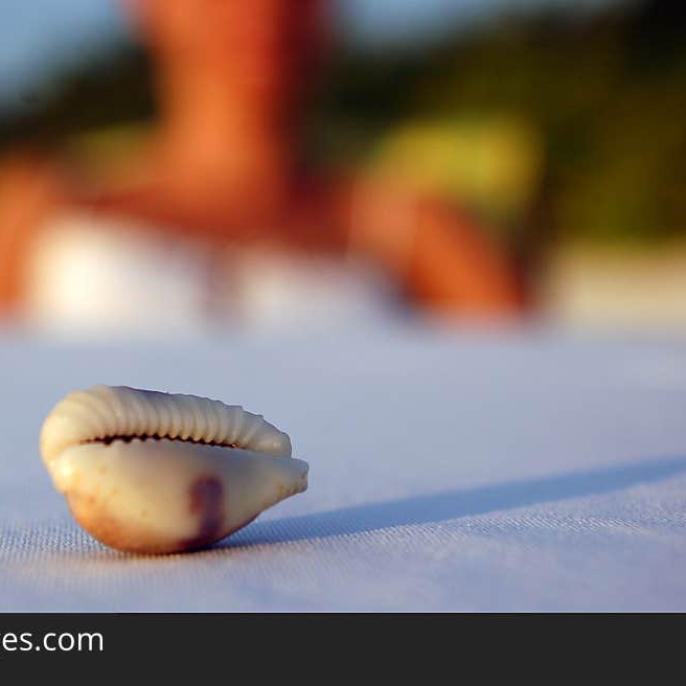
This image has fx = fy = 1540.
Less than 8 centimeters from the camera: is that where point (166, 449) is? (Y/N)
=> N
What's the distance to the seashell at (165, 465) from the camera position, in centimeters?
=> 13.7 centimeters
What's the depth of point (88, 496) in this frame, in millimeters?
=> 136 millimeters
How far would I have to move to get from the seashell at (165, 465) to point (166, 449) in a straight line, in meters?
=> 0.002 meters
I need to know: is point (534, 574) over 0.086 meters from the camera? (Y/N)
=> Y
